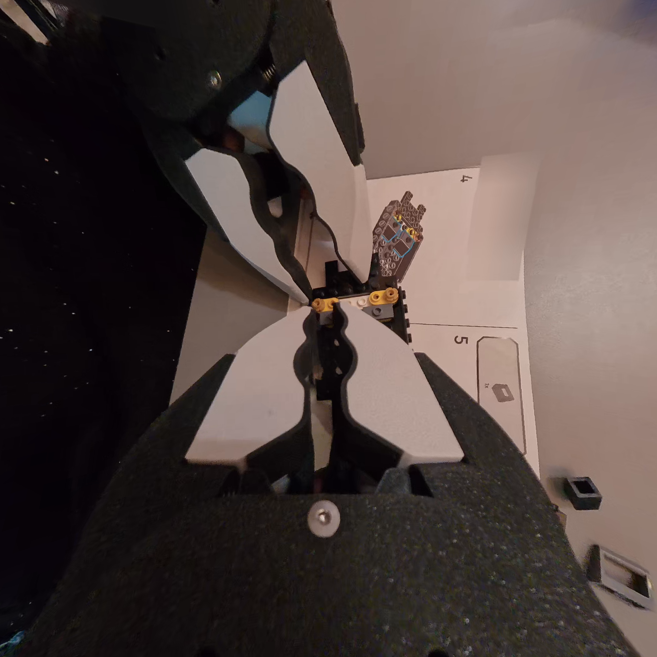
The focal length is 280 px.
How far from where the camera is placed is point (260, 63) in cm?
11.2

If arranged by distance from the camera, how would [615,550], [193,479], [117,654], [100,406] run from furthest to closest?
[100,406] > [615,550] > [193,479] > [117,654]

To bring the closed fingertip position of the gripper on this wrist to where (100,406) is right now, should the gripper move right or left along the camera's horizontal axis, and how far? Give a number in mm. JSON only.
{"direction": "left", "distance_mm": 143}

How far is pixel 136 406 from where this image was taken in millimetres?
184

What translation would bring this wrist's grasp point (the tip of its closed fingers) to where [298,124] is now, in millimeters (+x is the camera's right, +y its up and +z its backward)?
(-11, 75, 29)

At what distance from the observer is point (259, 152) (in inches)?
6.15

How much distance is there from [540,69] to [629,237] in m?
0.12

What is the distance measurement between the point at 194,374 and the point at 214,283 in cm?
6.4

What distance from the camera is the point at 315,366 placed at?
0.525 feet

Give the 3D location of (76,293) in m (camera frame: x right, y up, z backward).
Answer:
(-0.149, 0.021, -0.163)

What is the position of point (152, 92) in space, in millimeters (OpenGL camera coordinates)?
(-76, 101, -118)

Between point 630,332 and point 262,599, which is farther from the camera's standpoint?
point 630,332

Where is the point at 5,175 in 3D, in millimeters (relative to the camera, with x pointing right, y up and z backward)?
(-169, 80, -144)

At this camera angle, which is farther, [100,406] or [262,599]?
[100,406]

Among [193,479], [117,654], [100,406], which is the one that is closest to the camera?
[117,654]

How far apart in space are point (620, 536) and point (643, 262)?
12.1 centimetres

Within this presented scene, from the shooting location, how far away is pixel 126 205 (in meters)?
0.19

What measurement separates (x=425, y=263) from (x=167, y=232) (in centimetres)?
19.0

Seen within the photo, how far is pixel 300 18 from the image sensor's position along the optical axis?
99 millimetres

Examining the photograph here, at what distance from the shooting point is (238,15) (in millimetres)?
100

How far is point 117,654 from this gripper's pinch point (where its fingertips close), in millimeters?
123

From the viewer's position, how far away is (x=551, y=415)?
0.414 ft

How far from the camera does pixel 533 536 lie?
5.1cm

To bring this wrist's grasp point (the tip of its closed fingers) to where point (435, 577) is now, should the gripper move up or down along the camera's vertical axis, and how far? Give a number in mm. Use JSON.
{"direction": "down", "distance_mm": 48}

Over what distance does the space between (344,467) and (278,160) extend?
0.570 feet

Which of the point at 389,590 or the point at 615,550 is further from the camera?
the point at 615,550

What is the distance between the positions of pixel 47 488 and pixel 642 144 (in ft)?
1.22
